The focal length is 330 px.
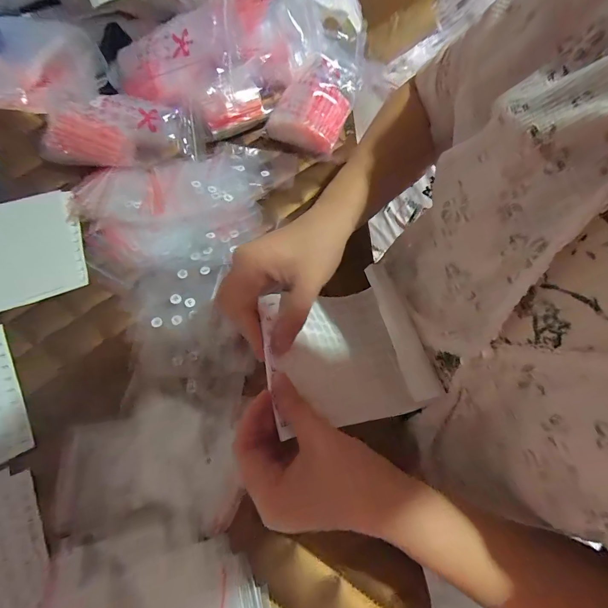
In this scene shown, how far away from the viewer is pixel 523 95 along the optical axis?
0.568 feet

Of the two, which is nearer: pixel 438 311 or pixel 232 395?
pixel 438 311

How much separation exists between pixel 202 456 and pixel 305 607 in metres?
0.135

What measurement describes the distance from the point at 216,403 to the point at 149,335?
9.4 centimetres

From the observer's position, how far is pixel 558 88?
0.162 metres

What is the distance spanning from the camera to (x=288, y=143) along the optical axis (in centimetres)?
42.6

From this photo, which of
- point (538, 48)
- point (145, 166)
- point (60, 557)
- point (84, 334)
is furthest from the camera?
point (145, 166)

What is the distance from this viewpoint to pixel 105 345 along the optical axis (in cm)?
31.6

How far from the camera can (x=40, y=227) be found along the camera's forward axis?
387mm

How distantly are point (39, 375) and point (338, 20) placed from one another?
23.32 inches

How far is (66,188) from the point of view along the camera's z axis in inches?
15.08

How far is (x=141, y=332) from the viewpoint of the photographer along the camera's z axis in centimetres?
32.3

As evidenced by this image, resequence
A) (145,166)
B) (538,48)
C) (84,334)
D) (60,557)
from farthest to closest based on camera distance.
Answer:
(145,166) > (84,334) > (60,557) > (538,48)

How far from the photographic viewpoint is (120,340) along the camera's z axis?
320mm

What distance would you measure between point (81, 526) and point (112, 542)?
2.8 cm

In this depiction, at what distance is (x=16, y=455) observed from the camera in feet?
0.898

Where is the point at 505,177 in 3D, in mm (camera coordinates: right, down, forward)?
(112, -70, 186)

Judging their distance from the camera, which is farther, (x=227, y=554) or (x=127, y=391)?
(x=127, y=391)

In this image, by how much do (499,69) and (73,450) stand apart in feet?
1.349

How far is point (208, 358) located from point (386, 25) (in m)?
1.195

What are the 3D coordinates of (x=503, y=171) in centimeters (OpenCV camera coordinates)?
(11.1, -7.4, 18.5)

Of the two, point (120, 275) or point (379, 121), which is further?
point (120, 275)

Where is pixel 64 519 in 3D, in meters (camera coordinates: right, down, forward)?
(-0.190, 0.170, 0.264)
